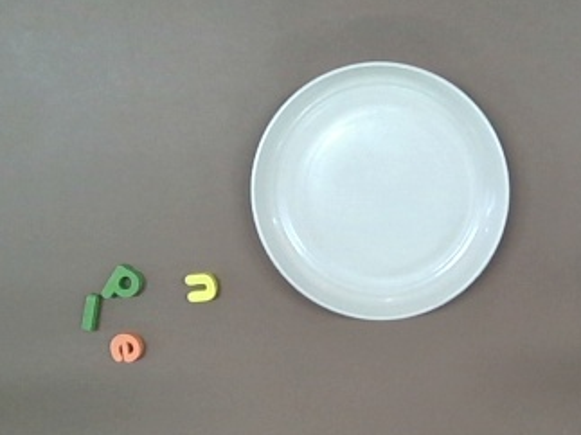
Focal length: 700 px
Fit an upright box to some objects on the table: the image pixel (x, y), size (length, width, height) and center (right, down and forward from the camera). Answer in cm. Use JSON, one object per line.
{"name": "white plate", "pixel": [380, 191], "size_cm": [19.5, 19.2, 1.8], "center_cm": [7.1, -1.9, 55.0]}

